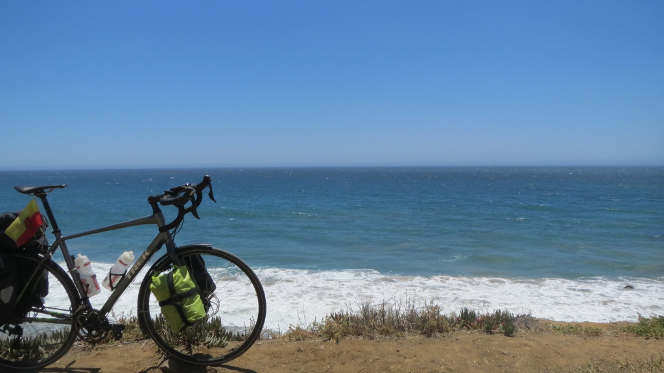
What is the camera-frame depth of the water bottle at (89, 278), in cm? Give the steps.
Opposite edges: (78, 253), (95, 295)
True span parallel to the image plane: about 33.2 cm
Span in the image = sqrt((95 - 78)^2 + (295 - 253)^2) = 45 px
Focal length: about 420 px
Distance = focal length * true span / span in the image = 420 * 33.2 / 45 = 309.9 cm
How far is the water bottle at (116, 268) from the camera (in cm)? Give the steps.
Opposite edges: (132, 251), (105, 288)
True span parallel to the image plane: about 33.3 cm
Span in the image = sqrt((132 - 105)^2 + (288 - 251)^2) = 46 px
Distance = focal length * true span / span in the image = 420 * 33.3 / 46 = 304.0 cm
